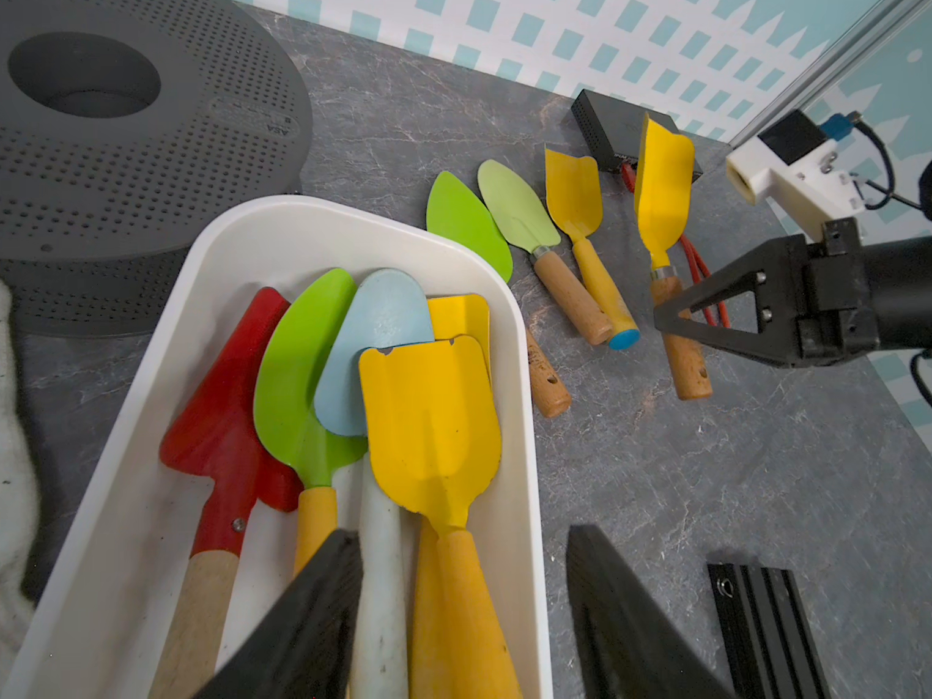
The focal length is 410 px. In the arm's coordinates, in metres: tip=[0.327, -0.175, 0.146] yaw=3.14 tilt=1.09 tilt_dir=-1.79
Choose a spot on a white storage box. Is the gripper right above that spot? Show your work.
White storage box: at (95, 636)
Going straight down, the gripper lands at: (361, 578)
Gap right in the picture ≈ -0.087 m
Gap up in the picture ≈ -0.017 m
Picture right, in the arm's axes = (cos(yaw), sin(yaw)) = (cos(3.14), sin(3.14)) = (-1.000, 0.002)
Picture up, in the arm's axes = (-sin(yaw), cos(yaw)) = (-0.002, -1.000)
Move = gap right × picture right + gap up × picture up = -0.087 × (-1.000, 0.002) + (-0.017) × (-0.002, -1.000) = (0.087, 0.017) m
Target = tip + move = (0.327, -0.175) + (0.087, 0.017) = (0.414, -0.158) m
Distance to move = √(0.087² + 0.017²) = 0.089 m
Lined up (within 0.02 m)? 0.089 ≥ 0.02, so no
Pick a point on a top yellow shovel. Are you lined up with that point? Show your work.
Top yellow shovel: at (666, 150)
Going straight down, the gripper lands at: (361, 578)
Gap right in the picture ≈ 0.183 m
Gap up in the picture ≈ 0.263 m
Picture right, in the arm's axes = (cos(yaw), sin(yaw)) = (cos(3.14), sin(3.14)) = (-1.000, 0.002)
Picture up, in the arm's axes = (-sin(yaw), cos(yaw)) = (-0.002, -1.000)
Move = gap right × picture right + gap up × picture up = 0.183 × (-1.000, 0.002) + 0.263 × (-0.002, -1.000) = (-0.184, -0.263) m
Target = tip + move = (0.327, -0.175) + (-0.184, -0.263) = (0.143, -0.438) m
Distance to move = √((-0.184)² + (-0.263)²) = 0.321 m
Lined up (within 0.02 m)? 0.321 ≥ 0.02, so no
